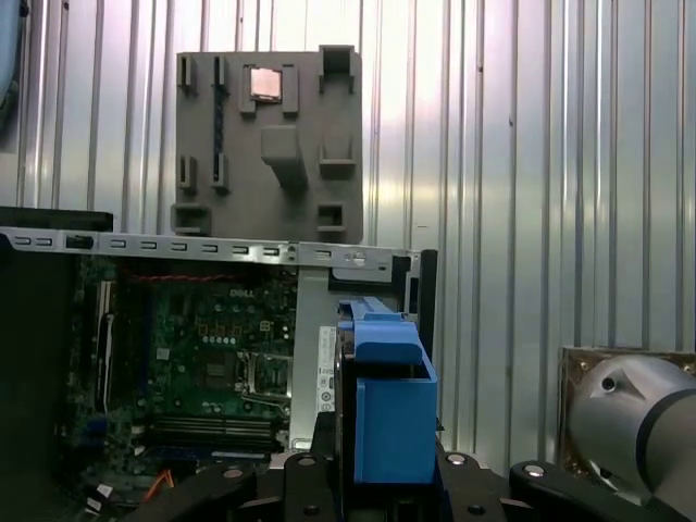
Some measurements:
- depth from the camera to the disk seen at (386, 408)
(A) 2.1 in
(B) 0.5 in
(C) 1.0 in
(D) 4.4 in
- (D)
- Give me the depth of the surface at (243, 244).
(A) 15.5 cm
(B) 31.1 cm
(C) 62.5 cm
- (B)
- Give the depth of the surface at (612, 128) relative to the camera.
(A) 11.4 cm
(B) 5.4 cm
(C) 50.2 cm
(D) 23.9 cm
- (C)
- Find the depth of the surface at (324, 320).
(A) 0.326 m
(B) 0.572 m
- (A)
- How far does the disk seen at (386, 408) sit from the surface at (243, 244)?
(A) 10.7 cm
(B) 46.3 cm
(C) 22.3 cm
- (C)
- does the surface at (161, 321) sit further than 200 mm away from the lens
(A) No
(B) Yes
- (B)
